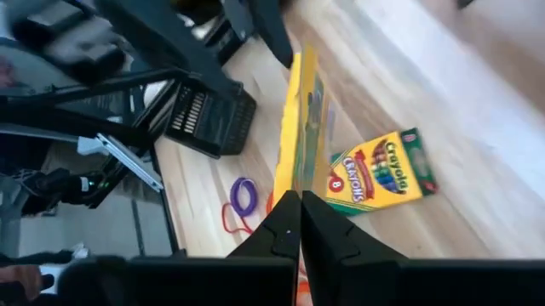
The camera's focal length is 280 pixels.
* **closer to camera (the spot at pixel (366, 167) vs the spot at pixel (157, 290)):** The spot at pixel (157, 290)
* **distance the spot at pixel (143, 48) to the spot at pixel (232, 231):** 12.3 inches
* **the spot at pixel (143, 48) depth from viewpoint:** 6.0 inches
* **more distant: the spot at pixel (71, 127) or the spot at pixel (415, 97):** The spot at pixel (71, 127)
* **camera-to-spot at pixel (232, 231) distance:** 16.2 inches
